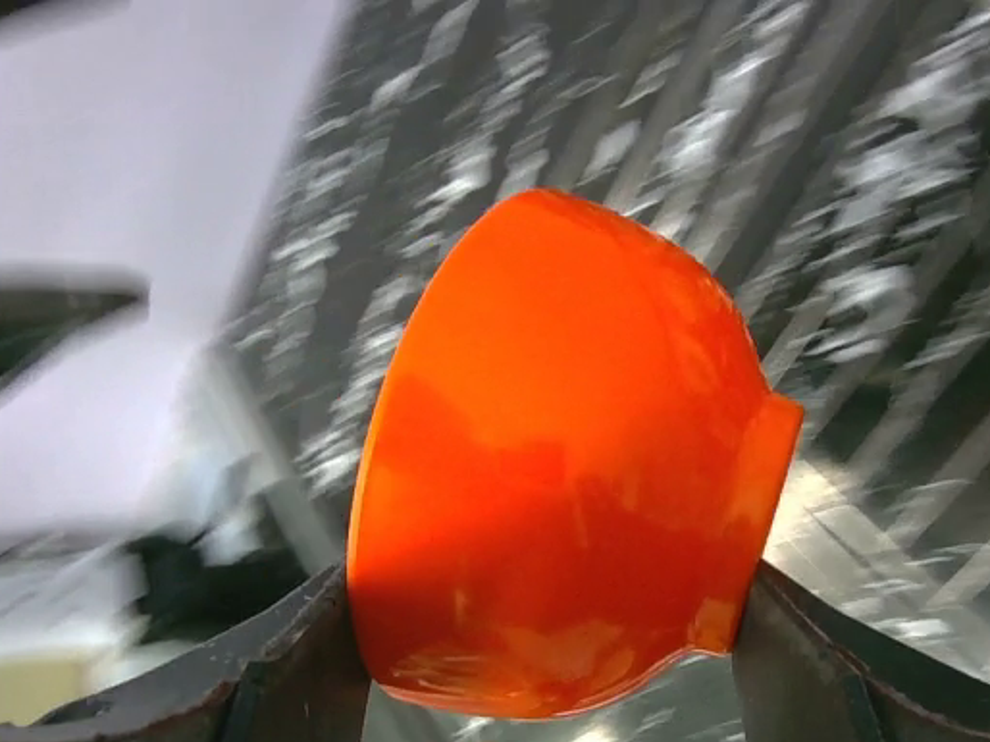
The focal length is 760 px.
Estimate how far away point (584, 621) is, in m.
0.115
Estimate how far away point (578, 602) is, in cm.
11.4
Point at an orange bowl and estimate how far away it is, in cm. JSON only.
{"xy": [580, 444], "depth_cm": 11.1}
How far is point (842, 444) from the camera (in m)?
0.344
